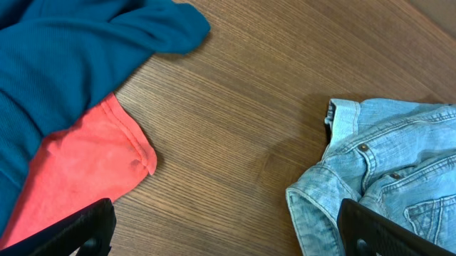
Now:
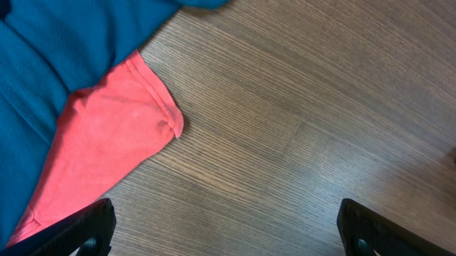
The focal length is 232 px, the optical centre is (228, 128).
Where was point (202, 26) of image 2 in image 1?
[175, 69]
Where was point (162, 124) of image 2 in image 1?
[135, 163]
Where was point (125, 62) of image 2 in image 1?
[100, 105]
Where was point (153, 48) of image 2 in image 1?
[128, 90]
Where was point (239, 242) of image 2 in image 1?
out of view
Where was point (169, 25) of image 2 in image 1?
[144, 69]
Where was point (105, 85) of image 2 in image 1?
[80, 127]
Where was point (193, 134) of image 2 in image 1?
[167, 170]
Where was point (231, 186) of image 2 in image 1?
[206, 219]
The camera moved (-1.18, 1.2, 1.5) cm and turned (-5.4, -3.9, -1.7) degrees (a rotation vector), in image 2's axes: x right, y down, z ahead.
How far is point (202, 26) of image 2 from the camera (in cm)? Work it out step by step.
Match in image 1: (175, 69)
Lens distortion: small
Corrected for the turn = (175, 69) rotated by (5.4, 3.9, 1.7) degrees = (192, 45)
Parallax in y = 45 - 26 = 19 px
Pixels from centre = 45 - 128 = -83 px
Depth = (focal length * move down - pixels from centre * move ahead) / parallax = (232 * 1.2 - (-83) * 1.5) / 19 = (278.4 - (-124.5)) / 19 = 402.9 / 19 = 21.2 cm
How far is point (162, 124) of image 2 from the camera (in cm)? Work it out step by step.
Match in image 1: (135, 163)
Lens distortion: small
Corrected for the turn = (135, 163) rotated by (5.4, 3.9, 1.7) degrees = (153, 138)
Parallax in y = 138 - 124 = 14 px
Pixels from centre = 138 - 128 = 10 px
Depth = (focal length * move down - pixels from centre * move ahead) / parallax = (232 * 1.2 - 10 * 1.5) / 14 = (278.4 - 15) / 14 = 263.4 / 14 = 18.8 cm
